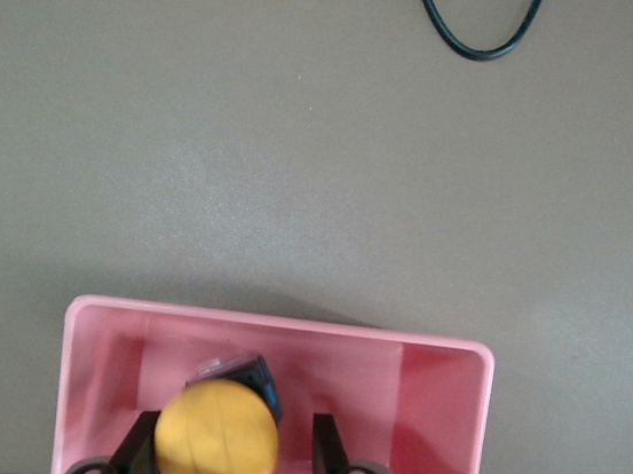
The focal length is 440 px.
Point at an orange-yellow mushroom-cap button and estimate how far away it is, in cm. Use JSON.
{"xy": [216, 443], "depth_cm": 13.2}
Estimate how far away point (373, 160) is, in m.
0.22
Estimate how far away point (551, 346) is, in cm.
22.0
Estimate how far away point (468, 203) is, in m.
0.22
